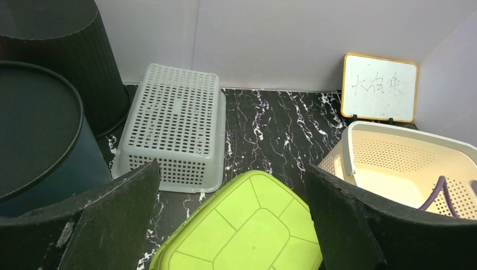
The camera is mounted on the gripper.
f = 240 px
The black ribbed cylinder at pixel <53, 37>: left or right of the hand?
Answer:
left
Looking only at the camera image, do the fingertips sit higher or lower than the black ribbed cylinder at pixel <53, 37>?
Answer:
lower
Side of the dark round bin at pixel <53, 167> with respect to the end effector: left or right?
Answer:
left
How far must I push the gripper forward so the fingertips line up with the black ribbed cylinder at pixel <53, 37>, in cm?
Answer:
roughly 29.8cm
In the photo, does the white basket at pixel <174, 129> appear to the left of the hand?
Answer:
yes
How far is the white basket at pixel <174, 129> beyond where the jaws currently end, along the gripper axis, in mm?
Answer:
roughly 286mm
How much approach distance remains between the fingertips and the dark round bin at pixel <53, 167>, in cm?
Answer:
roughly 8.1cm
